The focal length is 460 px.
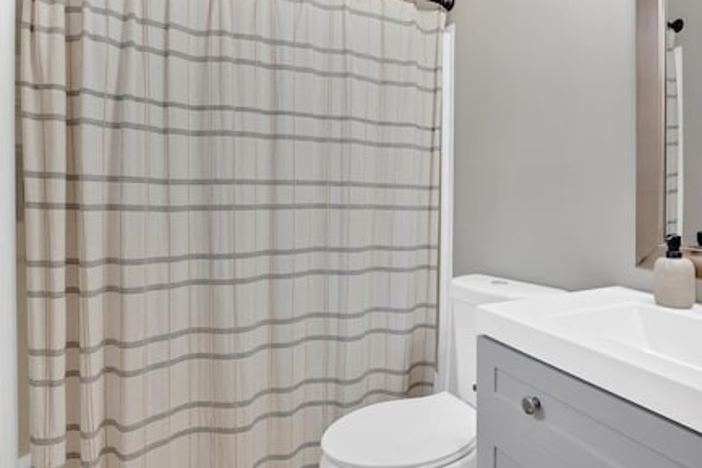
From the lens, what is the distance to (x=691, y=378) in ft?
2.18

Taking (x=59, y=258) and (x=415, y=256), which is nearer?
(x=59, y=258)

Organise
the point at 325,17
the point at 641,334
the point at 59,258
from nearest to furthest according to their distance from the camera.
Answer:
1. the point at 641,334
2. the point at 59,258
3. the point at 325,17

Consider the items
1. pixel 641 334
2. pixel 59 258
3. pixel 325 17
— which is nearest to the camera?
pixel 641 334

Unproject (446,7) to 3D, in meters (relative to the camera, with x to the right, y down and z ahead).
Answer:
(0.44, -1.03, 1.96)

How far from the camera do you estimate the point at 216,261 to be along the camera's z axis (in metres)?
1.68

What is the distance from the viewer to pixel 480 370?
111 cm

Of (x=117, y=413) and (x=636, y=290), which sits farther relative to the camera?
(x=117, y=413)

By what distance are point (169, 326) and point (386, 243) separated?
88 cm

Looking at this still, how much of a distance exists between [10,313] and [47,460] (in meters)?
0.45

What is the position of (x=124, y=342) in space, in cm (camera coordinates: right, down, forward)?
(-72, 34, 157)

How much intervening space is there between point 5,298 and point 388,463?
1.21 m

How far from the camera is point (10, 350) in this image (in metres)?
1.51

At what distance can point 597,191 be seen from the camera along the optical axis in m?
1.35

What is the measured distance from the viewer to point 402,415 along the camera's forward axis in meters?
1.54

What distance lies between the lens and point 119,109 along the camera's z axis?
152cm

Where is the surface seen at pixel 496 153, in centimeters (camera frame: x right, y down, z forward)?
(58, -32, 175)

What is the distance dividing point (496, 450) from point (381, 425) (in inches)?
19.0

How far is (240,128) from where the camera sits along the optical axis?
1.65 metres

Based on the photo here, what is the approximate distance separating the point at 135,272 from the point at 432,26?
154cm

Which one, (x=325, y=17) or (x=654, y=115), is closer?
(x=654, y=115)

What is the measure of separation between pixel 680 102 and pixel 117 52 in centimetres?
168

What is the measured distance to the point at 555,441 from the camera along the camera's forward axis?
897 mm
